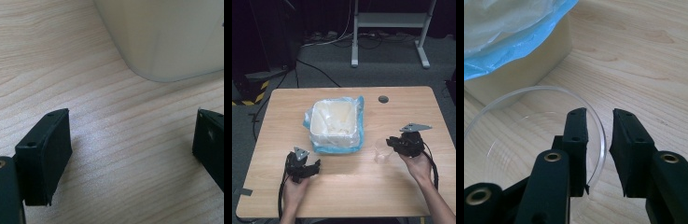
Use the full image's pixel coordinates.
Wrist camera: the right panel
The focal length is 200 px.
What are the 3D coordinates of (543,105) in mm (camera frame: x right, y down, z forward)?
(-34, -8, 220)

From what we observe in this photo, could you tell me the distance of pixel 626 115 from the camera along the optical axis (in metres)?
0.100

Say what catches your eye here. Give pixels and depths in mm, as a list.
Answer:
- rim straddle plain (529, 150): 199 mm

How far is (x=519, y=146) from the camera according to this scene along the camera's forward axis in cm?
20.2

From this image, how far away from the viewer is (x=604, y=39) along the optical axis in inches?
10.76

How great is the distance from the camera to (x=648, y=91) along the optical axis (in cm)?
21.7

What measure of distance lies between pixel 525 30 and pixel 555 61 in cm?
8.3

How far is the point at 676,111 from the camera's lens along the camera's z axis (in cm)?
20.0

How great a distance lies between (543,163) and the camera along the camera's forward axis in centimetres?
6.9

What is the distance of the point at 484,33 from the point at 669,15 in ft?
0.842

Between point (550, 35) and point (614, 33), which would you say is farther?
point (614, 33)

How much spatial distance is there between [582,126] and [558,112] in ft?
0.426

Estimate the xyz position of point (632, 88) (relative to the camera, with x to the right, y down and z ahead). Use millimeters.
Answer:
(63, -26, 223)

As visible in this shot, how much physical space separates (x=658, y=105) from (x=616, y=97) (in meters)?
0.044

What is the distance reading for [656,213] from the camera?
2.66 inches

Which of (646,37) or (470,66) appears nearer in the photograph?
(470,66)

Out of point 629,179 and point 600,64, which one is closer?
point 629,179

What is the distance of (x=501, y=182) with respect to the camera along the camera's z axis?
18.6 cm
